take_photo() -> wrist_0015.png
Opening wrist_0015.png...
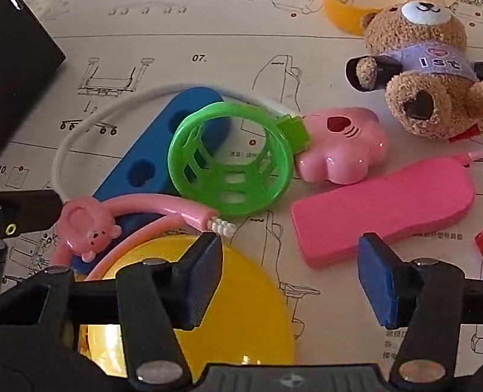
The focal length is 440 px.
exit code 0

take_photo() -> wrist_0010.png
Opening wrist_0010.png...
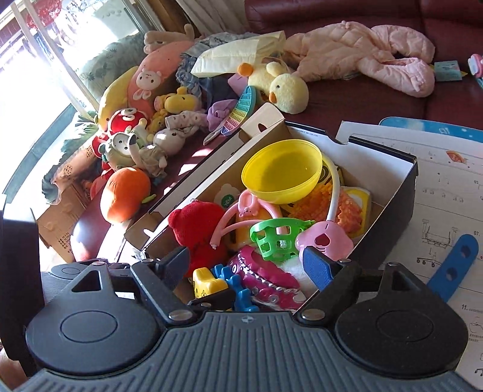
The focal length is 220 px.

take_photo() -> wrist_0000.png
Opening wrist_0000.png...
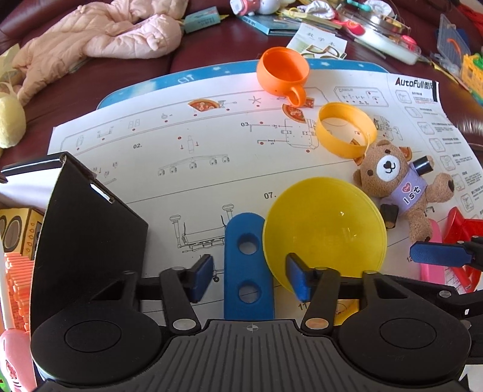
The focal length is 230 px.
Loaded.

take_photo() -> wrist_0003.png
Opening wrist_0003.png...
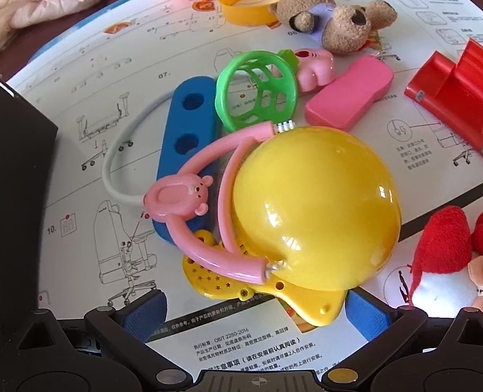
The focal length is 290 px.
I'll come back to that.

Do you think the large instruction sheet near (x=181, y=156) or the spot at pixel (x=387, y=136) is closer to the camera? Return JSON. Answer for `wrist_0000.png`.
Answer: {"value": "large instruction sheet near (x=181, y=156)"}
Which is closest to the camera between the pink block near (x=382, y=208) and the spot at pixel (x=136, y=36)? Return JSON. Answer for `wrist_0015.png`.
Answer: {"value": "pink block near (x=382, y=208)"}
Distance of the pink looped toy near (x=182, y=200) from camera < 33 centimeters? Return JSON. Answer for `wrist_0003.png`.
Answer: {"value": true}
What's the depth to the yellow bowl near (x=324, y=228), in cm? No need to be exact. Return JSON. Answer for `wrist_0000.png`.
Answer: {"value_cm": 18}
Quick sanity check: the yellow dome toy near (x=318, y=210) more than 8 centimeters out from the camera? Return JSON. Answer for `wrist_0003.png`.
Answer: {"value": true}
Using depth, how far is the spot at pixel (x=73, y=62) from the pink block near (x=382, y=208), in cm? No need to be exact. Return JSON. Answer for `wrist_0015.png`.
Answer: {"value_cm": 27}
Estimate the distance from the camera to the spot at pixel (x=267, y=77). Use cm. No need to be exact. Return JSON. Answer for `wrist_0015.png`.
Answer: {"value_cm": 28}
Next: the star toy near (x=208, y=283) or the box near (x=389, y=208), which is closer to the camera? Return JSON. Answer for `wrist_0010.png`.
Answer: {"value": "box"}
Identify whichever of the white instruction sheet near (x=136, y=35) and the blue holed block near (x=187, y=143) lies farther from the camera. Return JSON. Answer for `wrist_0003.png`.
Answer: {"value": "white instruction sheet"}
